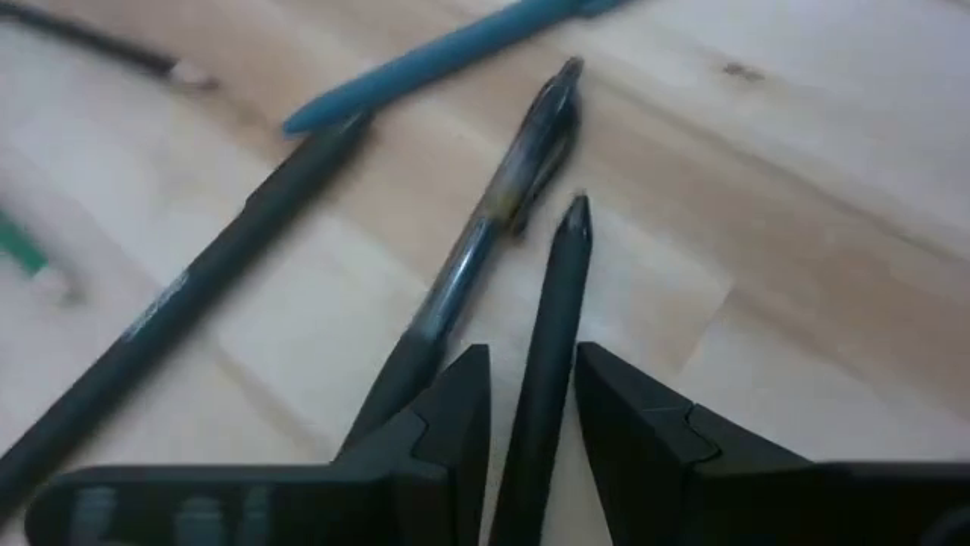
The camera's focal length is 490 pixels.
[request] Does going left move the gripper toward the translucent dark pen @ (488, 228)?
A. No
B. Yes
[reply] B
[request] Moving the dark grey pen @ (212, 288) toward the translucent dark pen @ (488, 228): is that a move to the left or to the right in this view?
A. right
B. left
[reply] A
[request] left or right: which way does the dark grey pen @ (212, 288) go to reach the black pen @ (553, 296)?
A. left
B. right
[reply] B
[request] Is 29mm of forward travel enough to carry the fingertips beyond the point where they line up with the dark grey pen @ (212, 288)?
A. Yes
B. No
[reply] A
